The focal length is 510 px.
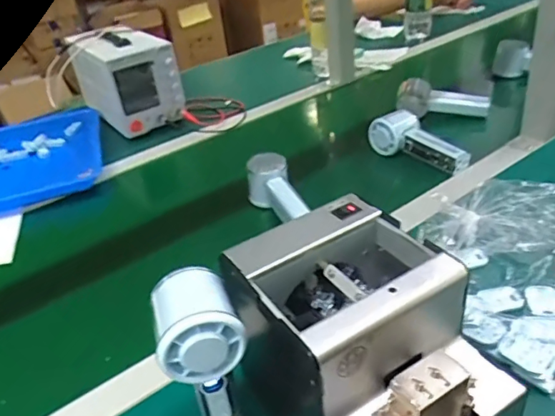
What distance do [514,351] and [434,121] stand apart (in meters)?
0.52

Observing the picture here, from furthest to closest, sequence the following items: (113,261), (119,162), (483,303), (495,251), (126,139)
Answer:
(126,139)
(119,162)
(113,261)
(495,251)
(483,303)

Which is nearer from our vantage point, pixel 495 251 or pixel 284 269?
pixel 284 269

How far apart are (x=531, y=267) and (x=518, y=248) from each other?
0.02m

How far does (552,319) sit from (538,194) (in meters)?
0.17

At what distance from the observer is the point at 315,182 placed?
3.611 ft

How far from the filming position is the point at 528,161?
2.362 ft

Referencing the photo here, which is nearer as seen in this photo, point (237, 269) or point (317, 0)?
point (237, 269)

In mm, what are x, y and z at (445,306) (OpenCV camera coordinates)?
(116, 68, 354)

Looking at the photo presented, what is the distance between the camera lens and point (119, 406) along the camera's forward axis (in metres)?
0.42

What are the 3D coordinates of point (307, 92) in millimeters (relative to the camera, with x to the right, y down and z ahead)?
(64, -244, 1084)

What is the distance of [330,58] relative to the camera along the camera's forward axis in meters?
0.98

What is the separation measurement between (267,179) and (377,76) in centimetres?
45.7

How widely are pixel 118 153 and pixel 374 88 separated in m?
0.50

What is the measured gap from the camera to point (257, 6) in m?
2.79

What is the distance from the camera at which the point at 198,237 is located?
675 mm

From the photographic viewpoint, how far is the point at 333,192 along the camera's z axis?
1.04m

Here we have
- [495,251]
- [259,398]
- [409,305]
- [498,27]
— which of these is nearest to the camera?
[409,305]

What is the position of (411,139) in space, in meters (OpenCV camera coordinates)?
(0.191, -0.097, 0.730)

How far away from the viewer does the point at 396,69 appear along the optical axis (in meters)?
1.00

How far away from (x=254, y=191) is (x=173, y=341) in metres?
0.39

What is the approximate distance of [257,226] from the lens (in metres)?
0.68

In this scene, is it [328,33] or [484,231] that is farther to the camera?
[328,33]
